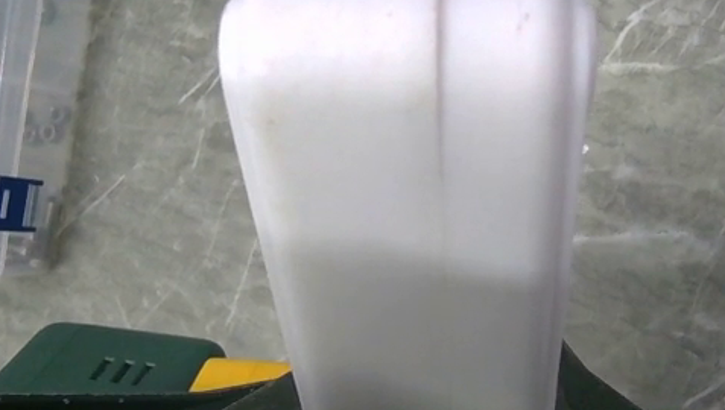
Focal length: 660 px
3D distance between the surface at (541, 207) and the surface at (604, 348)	8.7 inches
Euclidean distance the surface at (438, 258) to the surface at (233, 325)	11.1 inches
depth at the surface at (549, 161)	2.4 inches
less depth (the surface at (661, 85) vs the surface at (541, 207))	The surface at (541, 207)
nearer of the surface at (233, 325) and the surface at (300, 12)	The surface at (300, 12)
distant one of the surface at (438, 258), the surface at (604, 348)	The surface at (604, 348)
